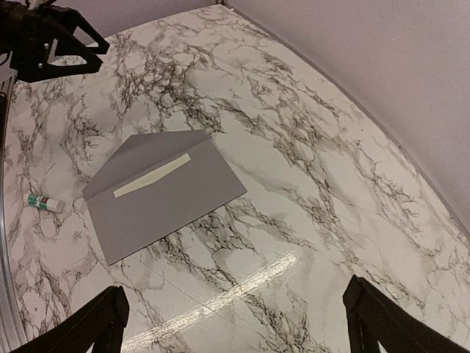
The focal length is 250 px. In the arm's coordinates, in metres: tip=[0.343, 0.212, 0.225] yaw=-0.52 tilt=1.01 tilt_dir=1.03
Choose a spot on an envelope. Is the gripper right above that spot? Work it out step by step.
Envelope: pixel (164, 179)
Spot straight below the gripper: (224, 312)
Error right in the picture: about -0.088 m
Error up in the picture: about 0.184 m
Picture right, in the arm's axes = (cos(yaw), sin(yaw)) = (cos(-0.52), sin(-0.52)) = (0.868, -0.497)
Picture up, in the arm's axes = (-sin(yaw), cos(yaw)) = (0.497, 0.868)
Move = error right * picture right + error up * picture up = -0.088 * (0.868, -0.497) + 0.184 * (0.497, 0.868) = (0.015, 0.203) m
Target = tip + move = (0.343, 0.212) + (0.015, 0.203) = (0.358, 0.415) m
Length of the move = sqrt(0.015^2 + 0.203^2) = 0.204 m
Lined up (within 0.02 m)? 0.204 >= 0.02, so no
